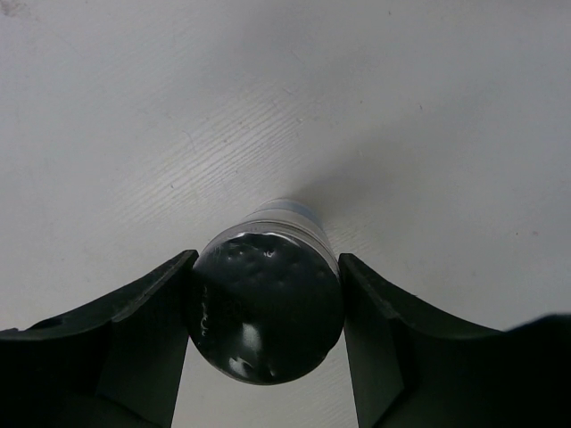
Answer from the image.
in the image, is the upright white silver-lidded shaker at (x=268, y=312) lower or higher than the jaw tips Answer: lower
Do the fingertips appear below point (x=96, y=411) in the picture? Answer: no
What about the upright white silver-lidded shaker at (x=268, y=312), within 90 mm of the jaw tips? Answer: yes
